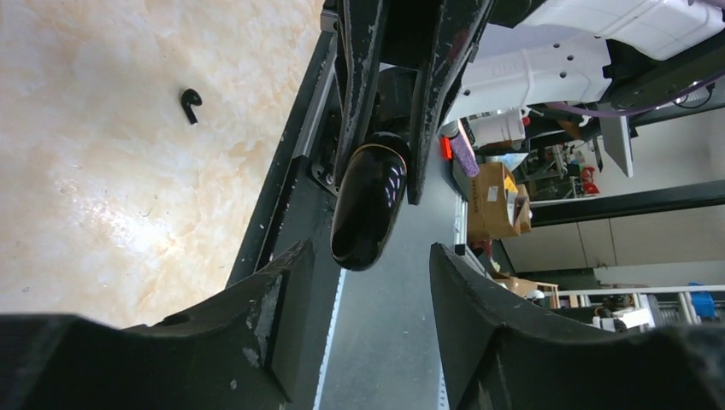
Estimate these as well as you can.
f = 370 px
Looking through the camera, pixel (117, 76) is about 29 cm away.
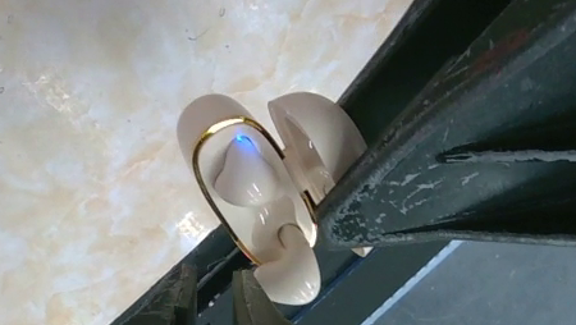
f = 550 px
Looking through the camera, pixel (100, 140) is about 25 cm away.
